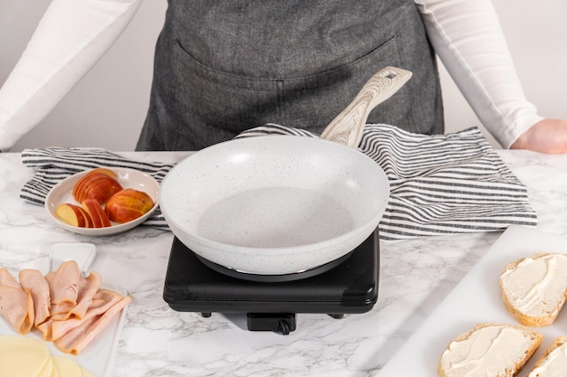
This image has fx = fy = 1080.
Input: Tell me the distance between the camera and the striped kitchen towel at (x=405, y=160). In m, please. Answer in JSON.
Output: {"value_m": 1.42}
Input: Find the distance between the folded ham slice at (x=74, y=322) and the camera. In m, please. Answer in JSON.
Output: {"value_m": 1.12}
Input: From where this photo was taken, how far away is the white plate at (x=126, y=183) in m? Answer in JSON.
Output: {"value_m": 1.37}
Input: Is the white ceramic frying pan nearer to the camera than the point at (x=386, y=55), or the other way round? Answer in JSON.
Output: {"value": "white ceramic frying pan"}
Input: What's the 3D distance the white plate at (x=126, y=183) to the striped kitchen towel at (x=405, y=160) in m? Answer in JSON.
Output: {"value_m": 0.37}
